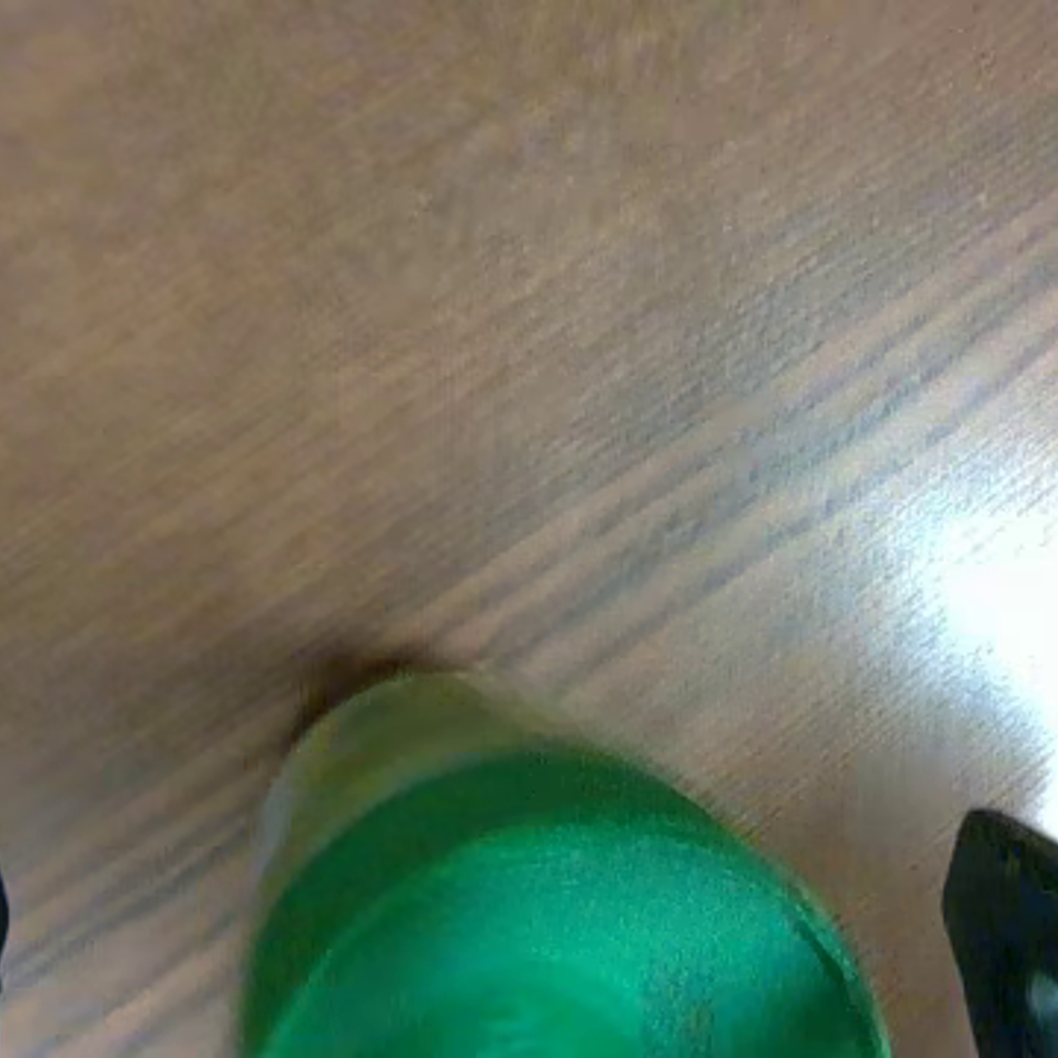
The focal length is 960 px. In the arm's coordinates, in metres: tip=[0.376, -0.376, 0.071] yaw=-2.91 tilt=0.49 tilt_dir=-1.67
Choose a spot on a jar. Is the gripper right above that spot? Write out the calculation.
Jar: at (539, 912)
Spot straight below the gripper: (473, 868)
Offset right in the picture ≈ 0.005 m
Offset up in the picture ≈ -0.001 m
Picture right, in the arm's axes = (cos(yaw), sin(yaw)) = (cos(-2.91), sin(-2.91)) = (-0.973, -0.230)
Picture up, in the arm's axes = (-sin(yaw), cos(yaw)) = (0.230, -0.973)
Move = offset right × picture right + offset up × picture up = 0.005 × (-0.973, -0.230) + (-0.001) × (0.230, -0.973) = (-0.005, 0.000) m
Target = tip + move = (0.376, -0.376) + (-0.005, 0.000) = (0.371, -0.376) m
Length of the move = √((-0.005)² + 0.000²) = 0.005 m
Lined up (within 0.02 m)? 0.005 < 0.02, so yes
